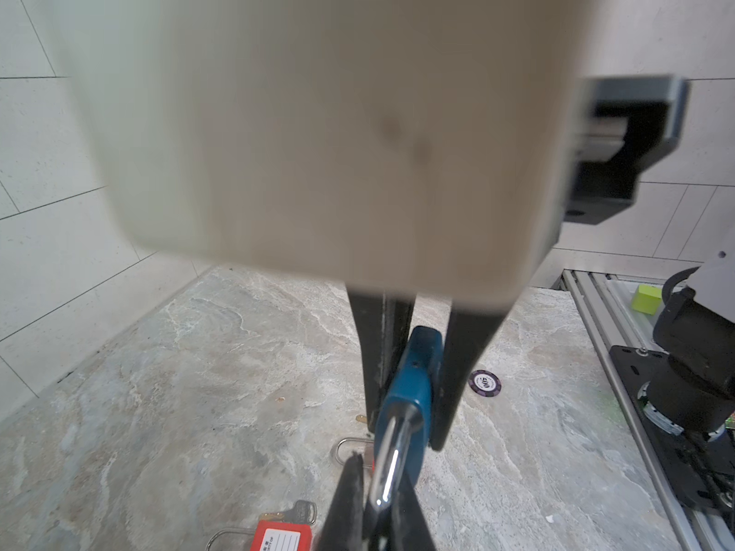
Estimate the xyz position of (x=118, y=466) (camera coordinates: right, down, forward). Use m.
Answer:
(-0.267, 0.192, 0.320)

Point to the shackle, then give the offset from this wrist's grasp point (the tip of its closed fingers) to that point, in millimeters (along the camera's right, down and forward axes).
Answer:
[391, 458], offset (7, -10, -11)

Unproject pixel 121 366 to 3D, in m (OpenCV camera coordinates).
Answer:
(-0.356, 0.123, 0.440)

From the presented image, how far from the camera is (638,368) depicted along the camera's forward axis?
15.53 inches

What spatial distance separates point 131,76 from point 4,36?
0.57 meters

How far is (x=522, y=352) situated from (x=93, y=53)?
1.620 ft

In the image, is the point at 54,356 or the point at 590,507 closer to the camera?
the point at 590,507

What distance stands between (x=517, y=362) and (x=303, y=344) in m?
0.31

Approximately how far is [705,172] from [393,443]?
2.310 feet

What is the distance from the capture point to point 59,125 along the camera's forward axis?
0.43 meters

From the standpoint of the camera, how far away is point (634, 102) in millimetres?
67

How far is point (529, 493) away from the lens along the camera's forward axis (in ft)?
0.94

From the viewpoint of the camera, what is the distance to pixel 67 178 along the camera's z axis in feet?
1.45

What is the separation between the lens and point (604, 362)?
0.42 meters

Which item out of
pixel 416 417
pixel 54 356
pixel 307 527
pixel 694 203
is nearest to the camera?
pixel 416 417

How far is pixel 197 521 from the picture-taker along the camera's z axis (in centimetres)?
27.6

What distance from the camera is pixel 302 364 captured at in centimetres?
43.3

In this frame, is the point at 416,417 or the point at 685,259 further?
the point at 685,259
